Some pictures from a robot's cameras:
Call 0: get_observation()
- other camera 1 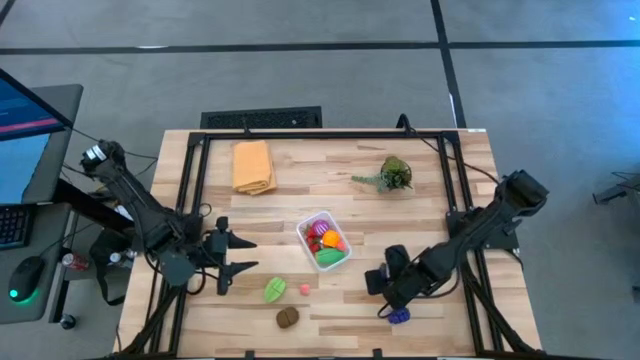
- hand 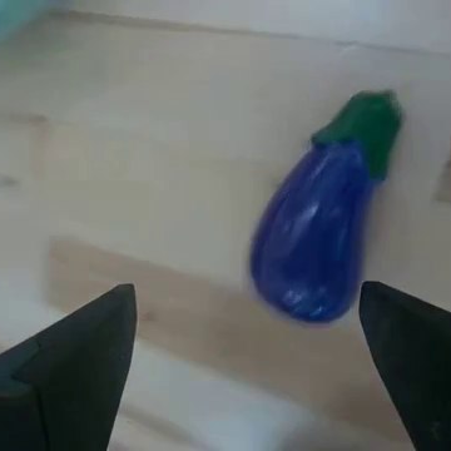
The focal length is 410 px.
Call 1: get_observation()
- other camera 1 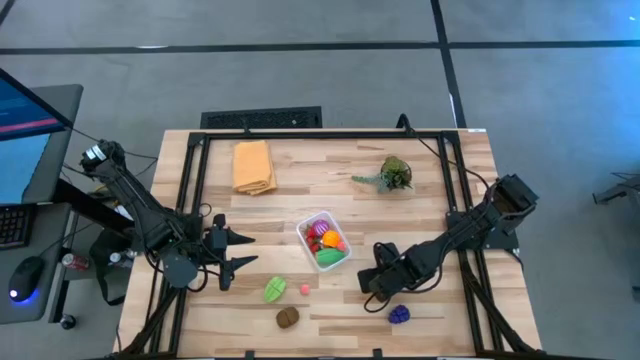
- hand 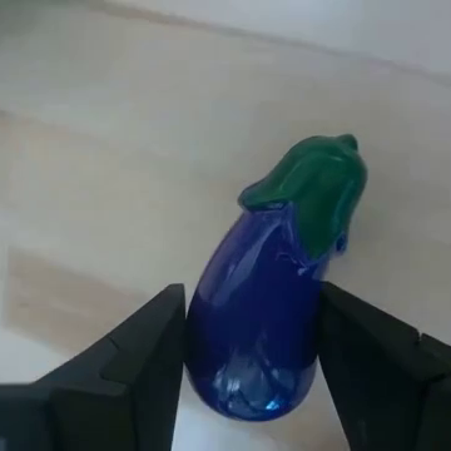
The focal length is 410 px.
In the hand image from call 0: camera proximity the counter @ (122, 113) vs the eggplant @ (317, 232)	The eggplant.
